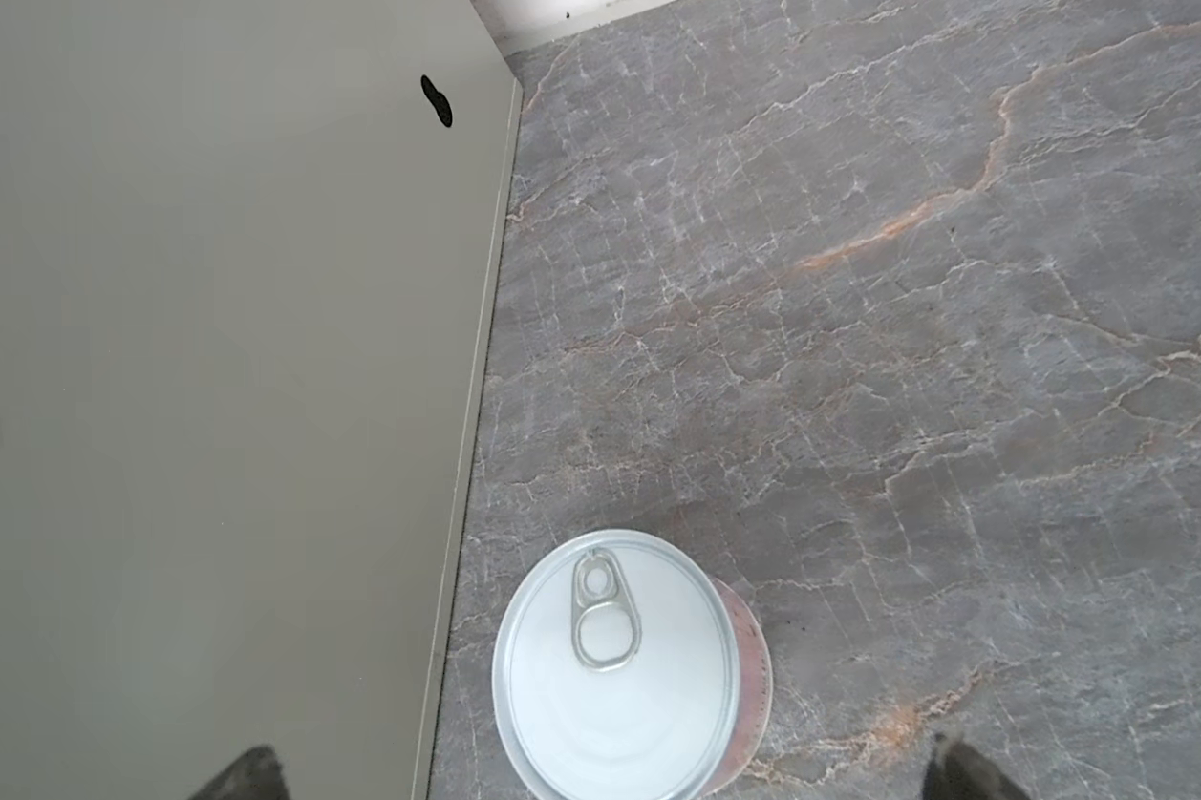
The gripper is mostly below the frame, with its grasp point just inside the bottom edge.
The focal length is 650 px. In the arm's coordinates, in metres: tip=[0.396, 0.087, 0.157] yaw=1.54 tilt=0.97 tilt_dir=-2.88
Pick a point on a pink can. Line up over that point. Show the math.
Pink can: pixel (617, 680)
Going straight down, the gripper lands at: (770, 762)
Gap right in the image ≈ -0.031 m
Gap up in the image ≈ 0.021 m
Image right, in the arm's axes = (cos(yaw), sin(yaw)) = (cos(1.54), sin(1.54)) = (0.031, 1.000)
Image up, in the arm's axes = (-sin(yaw), cos(yaw)) = (-1.000, 0.031)
Move = gap right · image right + gap up · image up = -0.031 · (0.031, 1.000) + 0.021 · (-1.000, 0.031) = (-0.022, -0.030) m
Target = tip + move = (0.396, 0.087) + (-0.022, -0.030) = (0.374, 0.057) m
Length of the move = √((-0.022)² + (-0.030)²) = 0.037 m
Lined up already (within 0.02 m)? 0.037 ≥ 0.02, so no
